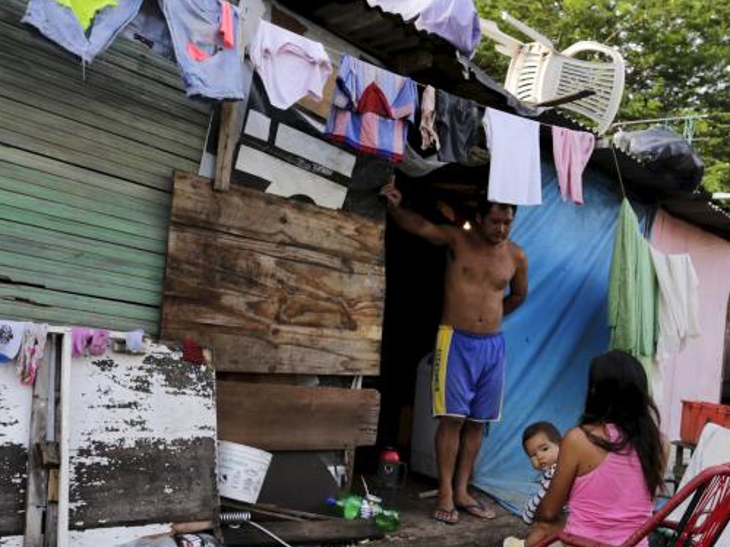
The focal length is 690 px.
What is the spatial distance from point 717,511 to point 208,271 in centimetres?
295

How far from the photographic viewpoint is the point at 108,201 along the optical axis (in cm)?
394

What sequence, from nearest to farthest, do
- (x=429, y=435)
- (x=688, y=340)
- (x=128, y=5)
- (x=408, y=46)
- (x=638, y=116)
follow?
1. (x=128, y=5)
2. (x=408, y=46)
3. (x=429, y=435)
4. (x=688, y=340)
5. (x=638, y=116)

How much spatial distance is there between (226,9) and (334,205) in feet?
4.76

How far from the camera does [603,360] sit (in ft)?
10.3

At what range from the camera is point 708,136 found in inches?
490

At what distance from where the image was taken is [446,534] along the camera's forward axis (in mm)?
4304

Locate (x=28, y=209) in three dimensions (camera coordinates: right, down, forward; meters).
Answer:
(-1.66, -0.30, 3.70)

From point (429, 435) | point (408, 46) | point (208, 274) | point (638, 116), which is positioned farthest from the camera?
point (638, 116)

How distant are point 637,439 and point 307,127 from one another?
2.86m

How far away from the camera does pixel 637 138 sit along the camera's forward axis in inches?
247

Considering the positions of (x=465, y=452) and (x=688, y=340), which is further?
(x=688, y=340)

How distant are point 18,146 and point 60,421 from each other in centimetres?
138

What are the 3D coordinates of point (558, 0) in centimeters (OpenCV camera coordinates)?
(390, -542, 1404)

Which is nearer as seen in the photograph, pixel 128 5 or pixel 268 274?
pixel 128 5

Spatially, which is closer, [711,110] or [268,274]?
[268,274]

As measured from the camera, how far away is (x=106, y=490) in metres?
3.42

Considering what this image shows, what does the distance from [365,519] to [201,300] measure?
64.9 inches

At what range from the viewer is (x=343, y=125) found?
4.30 meters

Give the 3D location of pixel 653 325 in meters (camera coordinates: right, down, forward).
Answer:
(2.81, 0.51, 6.49)

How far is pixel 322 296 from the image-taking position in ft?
15.1

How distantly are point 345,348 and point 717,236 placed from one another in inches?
234

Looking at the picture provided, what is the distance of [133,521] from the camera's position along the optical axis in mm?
3432
